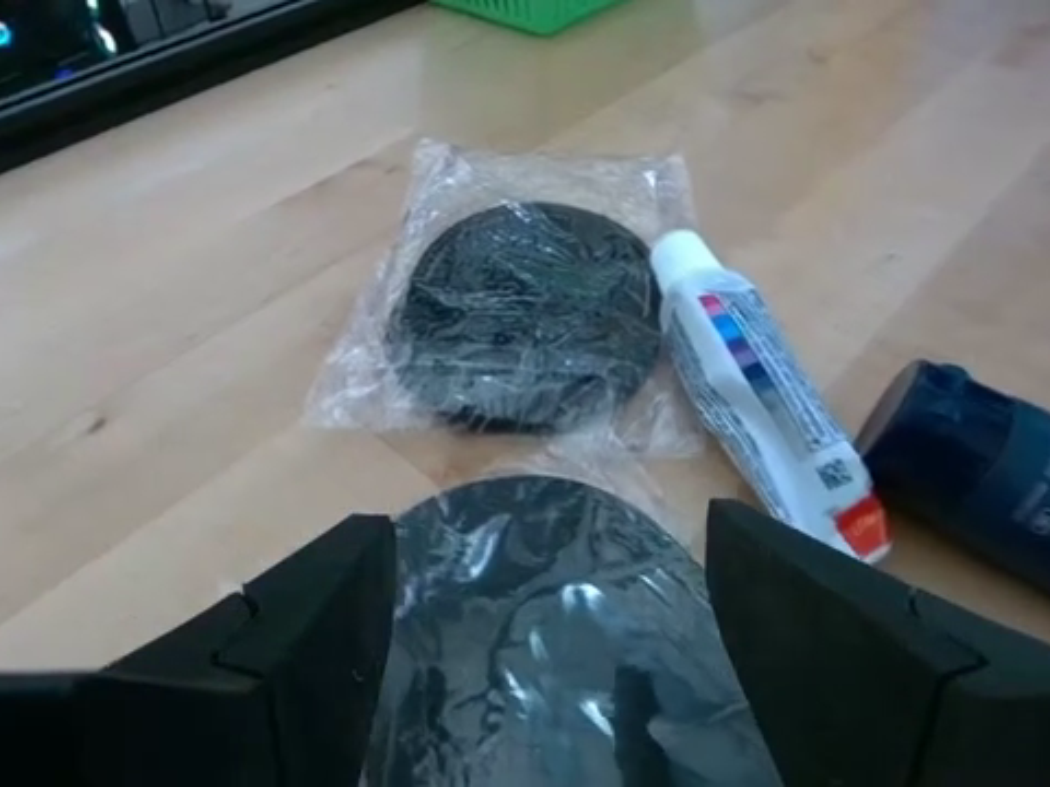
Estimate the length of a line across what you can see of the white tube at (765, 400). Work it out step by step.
Real span ≈ 2.3 cm
Opposite edges: (713, 432), (806, 375)
Span in pixels = √((806 − 713)² + (432 − 375)²) = 109 px
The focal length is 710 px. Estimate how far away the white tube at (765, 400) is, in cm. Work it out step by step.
Distance = focal length × real span / span in pixels = 710 × 2.3 / 109 = 15.0 cm
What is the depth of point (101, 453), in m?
0.175
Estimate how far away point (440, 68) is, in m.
0.321
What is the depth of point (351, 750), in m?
0.083
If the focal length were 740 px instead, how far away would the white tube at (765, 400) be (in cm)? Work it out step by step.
Distance = focal length × real span / span in pixels = 740 × 2.3 / 109 = 15.6 cm
